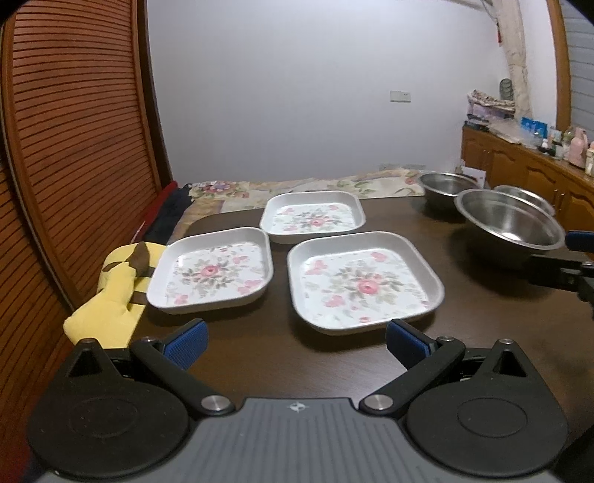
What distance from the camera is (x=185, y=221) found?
1.023 meters

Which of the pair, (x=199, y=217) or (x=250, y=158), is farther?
(x=250, y=158)

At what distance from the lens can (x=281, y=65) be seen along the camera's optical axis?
164.6 cm

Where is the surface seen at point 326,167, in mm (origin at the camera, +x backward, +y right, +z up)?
(-2113, 214, 725)

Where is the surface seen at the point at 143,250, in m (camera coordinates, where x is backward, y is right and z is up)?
(-0.504, -0.320, 0.017)

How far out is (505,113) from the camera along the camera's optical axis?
1.474m

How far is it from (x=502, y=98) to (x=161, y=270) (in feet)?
8.915

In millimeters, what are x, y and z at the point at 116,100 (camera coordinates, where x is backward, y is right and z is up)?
(-734, -679, 592)

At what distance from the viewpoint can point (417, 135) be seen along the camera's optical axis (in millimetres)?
1944

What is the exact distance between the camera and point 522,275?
27.8 cm

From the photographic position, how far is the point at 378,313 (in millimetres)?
262

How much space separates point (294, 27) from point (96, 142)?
64.62 inches

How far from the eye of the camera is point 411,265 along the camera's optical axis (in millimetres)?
312

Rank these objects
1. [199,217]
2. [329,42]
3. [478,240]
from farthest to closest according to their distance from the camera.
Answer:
[329,42] → [199,217] → [478,240]

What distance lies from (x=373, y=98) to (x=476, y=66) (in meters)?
1.037

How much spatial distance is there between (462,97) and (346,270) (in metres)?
2.331

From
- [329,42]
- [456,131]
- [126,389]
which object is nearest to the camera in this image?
[126,389]

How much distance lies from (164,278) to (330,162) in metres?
1.972

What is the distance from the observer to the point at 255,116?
73.55 inches

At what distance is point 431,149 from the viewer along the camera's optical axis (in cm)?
199.9

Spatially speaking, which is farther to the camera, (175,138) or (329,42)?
(175,138)

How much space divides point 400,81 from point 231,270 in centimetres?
211.3

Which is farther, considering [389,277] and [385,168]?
[385,168]
